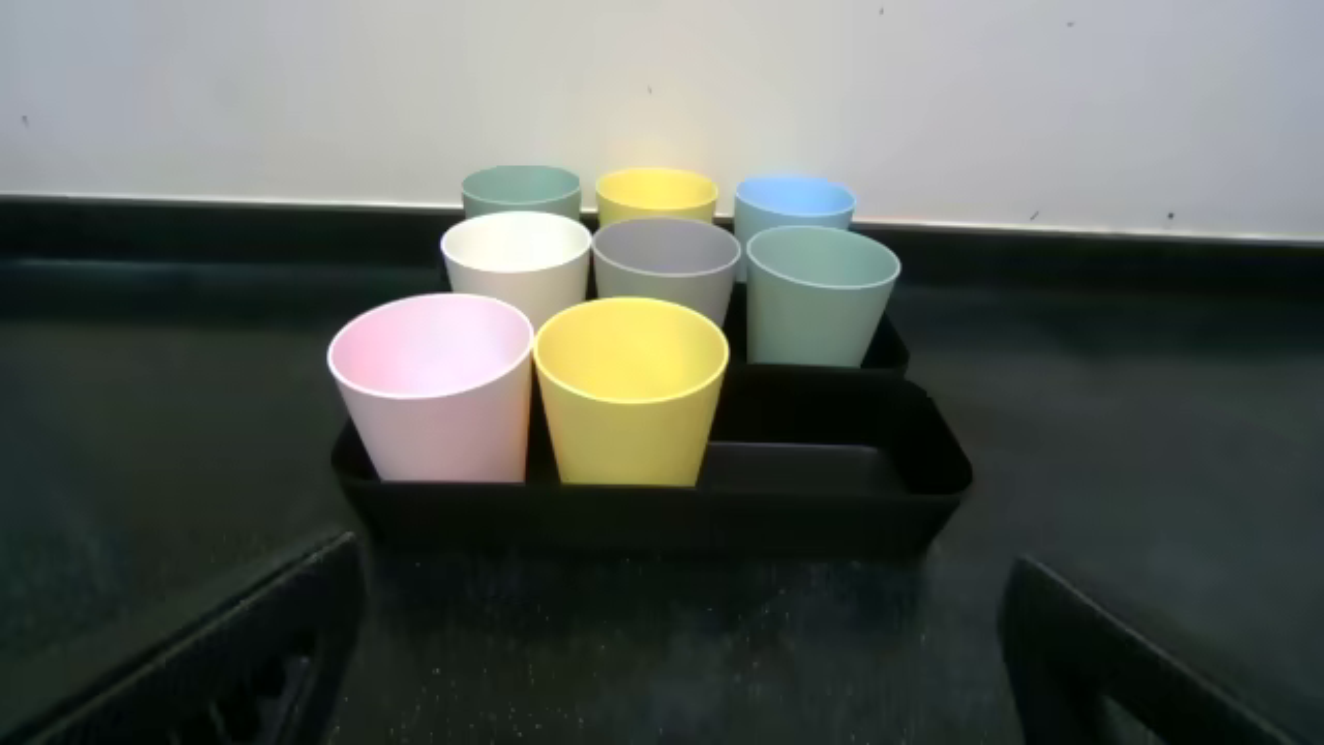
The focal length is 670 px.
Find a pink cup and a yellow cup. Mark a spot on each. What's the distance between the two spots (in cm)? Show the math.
Pink cup: pixel (429, 354), depth ~ 29.0 cm
Yellow cup: pixel (632, 352), depth ~ 29.3 cm
Gap across the image ~ 8.8 cm
Depth gap = 29.3 - 29.0 = 0.3 cm
Total distance = sqrt(gap across the image**2 + depth gap**2) = sqrt(8.8**2 + 0.3**2) = 8.8 cm
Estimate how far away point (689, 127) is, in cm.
44.8
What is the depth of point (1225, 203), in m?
0.487
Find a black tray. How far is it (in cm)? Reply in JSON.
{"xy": [849, 416], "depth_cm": 32.8}
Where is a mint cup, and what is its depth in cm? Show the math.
Position in the image: (830, 311)
Opposite edges: (749, 295), (888, 295)
Span in the image = 888 - 749 = 139 px
Actual span ~ 6.6 cm
Distance = focal length * actual span / span in the image = 670 * 6.6 / 139 = 31.8 cm
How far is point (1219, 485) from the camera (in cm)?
32.9
